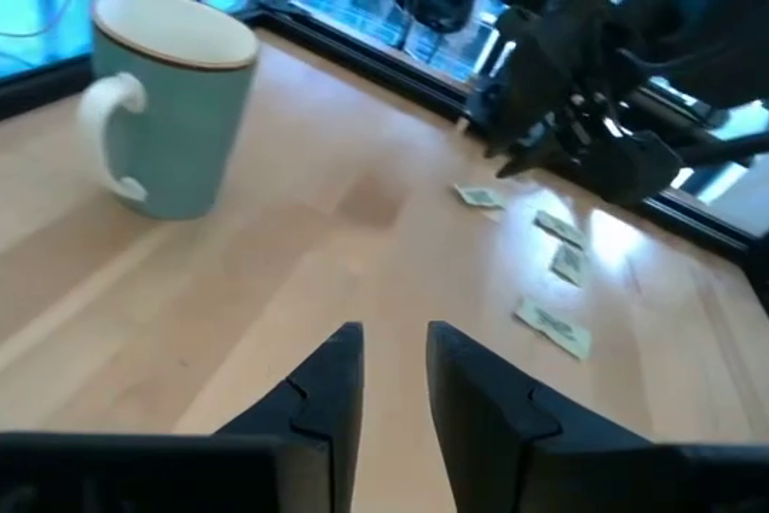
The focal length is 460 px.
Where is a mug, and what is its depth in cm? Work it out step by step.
Pixel: (160, 109)
Edges: (82, 95), (239, 118)
Span in pixels = √((239 - 82)² + (118 - 95)²) = 159 px
Physical span ≈ 9.1 cm
Depth = focal length × physical span / span in pixels = 460 × 9.1 / 159 = 26.3 cm
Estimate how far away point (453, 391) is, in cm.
7.9
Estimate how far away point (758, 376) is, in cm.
42.7
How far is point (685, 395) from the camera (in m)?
0.37
